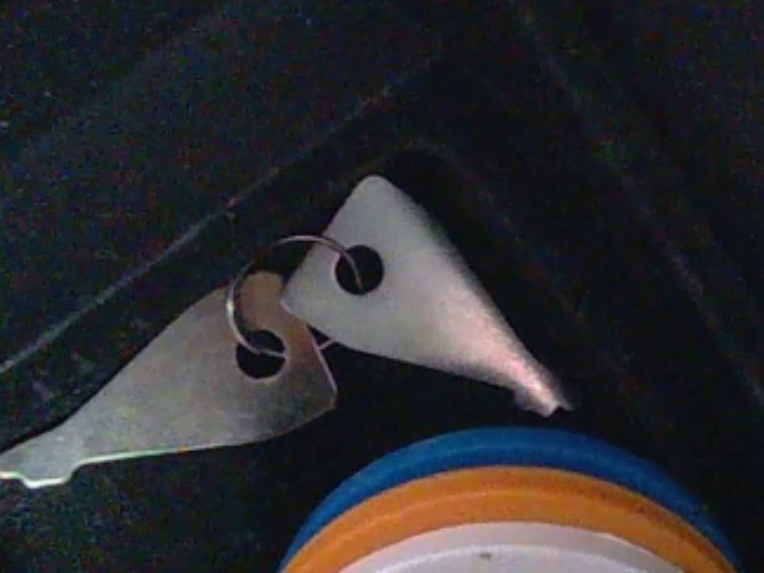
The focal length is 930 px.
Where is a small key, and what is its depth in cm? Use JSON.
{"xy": [182, 397], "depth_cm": 9.6}
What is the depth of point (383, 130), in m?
0.078
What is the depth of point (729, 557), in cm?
8.3
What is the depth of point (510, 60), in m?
0.068
